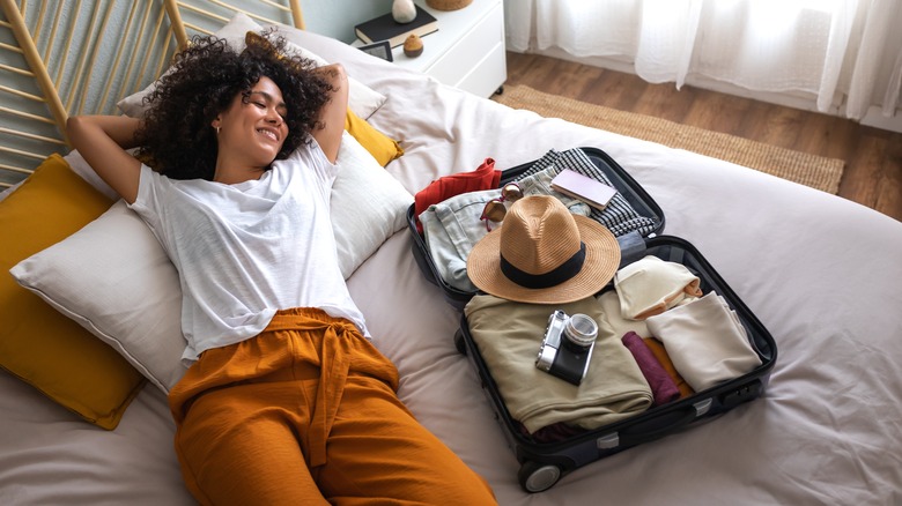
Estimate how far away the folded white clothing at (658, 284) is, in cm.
136.3
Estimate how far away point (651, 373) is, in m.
1.24
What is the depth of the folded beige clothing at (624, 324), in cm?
135.7
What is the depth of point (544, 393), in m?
1.23
